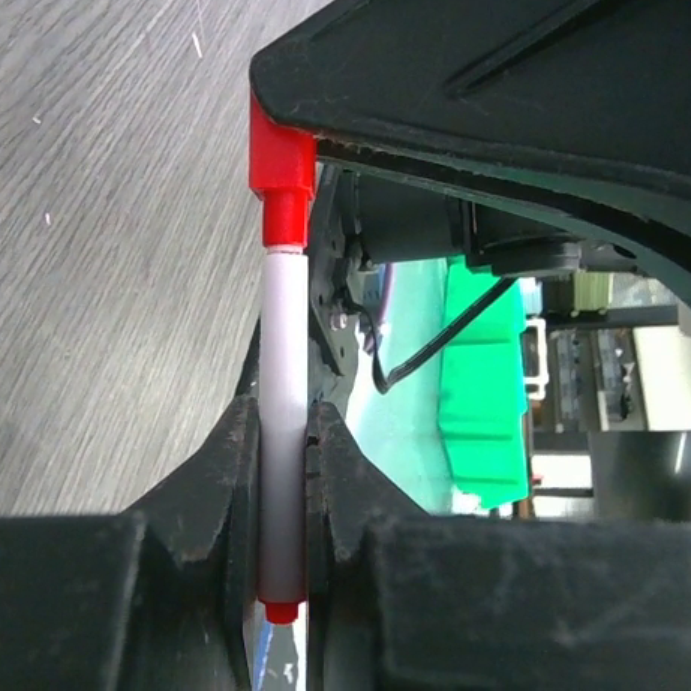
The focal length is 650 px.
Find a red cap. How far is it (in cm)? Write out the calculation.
Position in the image: (282, 147)
Edges: (249, 171), (314, 171)
Span in the image = 314 - 249 = 65 px
Real span ≈ 1.2 cm
Depth = focal length × real span / span in the image = 650 × 1.2 / 65 = 12.0 cm
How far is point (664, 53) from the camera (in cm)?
10.1
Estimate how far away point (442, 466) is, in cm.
68.3
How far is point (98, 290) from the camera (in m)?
0.174
